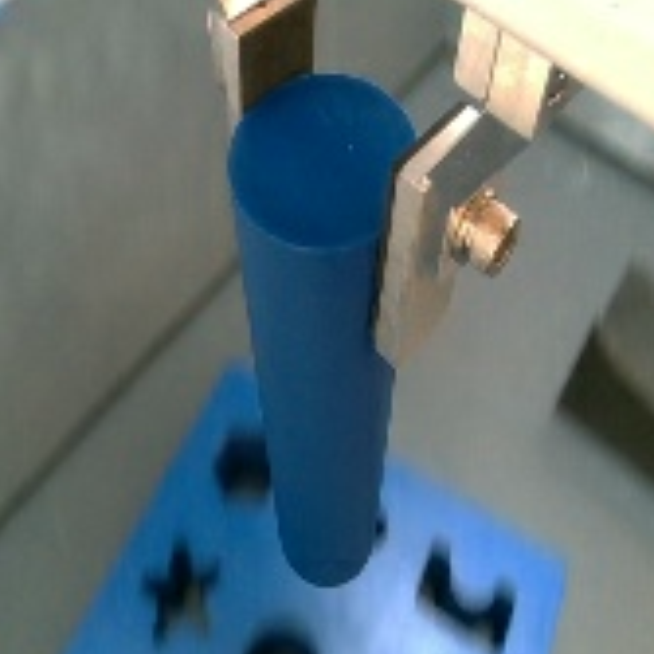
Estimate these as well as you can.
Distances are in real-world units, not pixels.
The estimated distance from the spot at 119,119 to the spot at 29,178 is 7.4 centimeters.
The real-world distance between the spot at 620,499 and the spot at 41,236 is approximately 42.2 centimeters.
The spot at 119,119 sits 44.6 centimeters from the camera.
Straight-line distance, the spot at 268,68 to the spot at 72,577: 32.9 centimeters.
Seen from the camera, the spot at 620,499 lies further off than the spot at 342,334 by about 28.6 centimeters.
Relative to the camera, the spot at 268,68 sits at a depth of 14.3 centimeters.
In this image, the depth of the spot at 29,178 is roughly 40.7 centimeters.
